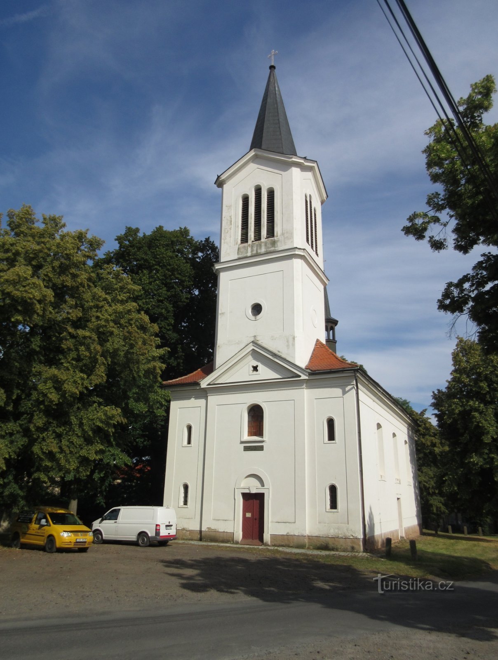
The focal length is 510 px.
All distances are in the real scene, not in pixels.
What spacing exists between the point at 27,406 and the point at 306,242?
1565 cm

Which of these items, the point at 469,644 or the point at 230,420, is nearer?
the point at 469,644

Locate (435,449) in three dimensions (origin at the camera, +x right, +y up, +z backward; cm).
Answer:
(1456, -928, -3966)

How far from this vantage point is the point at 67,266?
20.7 metres

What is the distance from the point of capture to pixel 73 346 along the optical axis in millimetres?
20438

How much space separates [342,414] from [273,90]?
70.0ft

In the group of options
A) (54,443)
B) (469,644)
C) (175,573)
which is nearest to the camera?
(469,644)

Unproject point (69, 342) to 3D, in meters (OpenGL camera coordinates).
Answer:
(-7.21, -0.49, -20.36)

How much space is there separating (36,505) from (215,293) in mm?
18390

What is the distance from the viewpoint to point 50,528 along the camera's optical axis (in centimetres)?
1866

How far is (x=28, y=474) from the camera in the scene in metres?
21.5

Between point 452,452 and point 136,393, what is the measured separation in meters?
18.7

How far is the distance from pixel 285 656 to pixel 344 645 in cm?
109

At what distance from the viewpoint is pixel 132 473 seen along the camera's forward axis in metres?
32.3

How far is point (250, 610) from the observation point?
9844mm

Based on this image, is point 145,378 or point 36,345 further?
point 145,378

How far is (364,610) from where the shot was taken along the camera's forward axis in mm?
10023

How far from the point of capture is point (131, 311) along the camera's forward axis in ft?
74.2

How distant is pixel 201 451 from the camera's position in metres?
24.9

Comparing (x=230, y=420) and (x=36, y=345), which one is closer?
(x=36, y=345)

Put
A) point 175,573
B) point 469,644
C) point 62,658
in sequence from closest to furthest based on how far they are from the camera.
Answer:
point 62,658 < point 469,644 < point 175,573

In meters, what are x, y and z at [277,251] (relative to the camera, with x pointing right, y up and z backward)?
(1.47, 4.02, -25.98)

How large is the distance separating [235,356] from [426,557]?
11.9 metres
